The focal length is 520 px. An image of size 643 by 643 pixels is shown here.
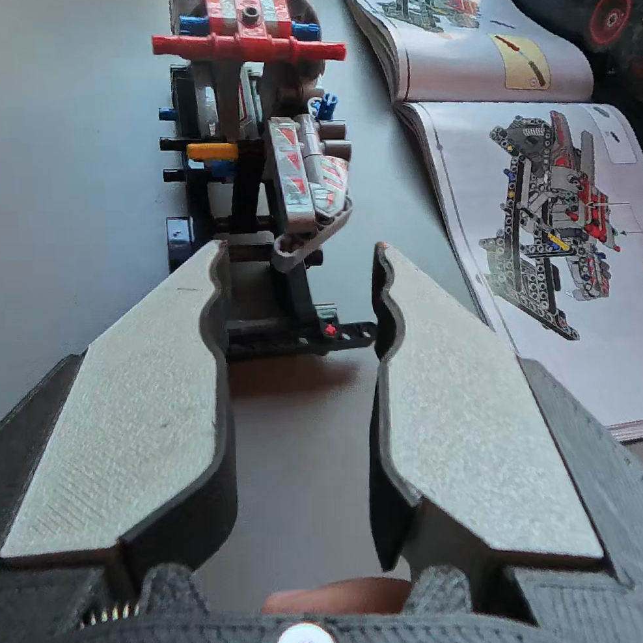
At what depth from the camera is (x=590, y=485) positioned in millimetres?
74

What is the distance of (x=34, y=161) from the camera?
0.218m

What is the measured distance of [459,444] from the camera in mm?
79

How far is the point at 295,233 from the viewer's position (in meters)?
0.145

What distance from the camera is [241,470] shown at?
0.173 m

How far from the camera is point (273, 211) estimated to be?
174 millimetres

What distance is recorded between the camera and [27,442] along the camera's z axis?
7.6 centimetres
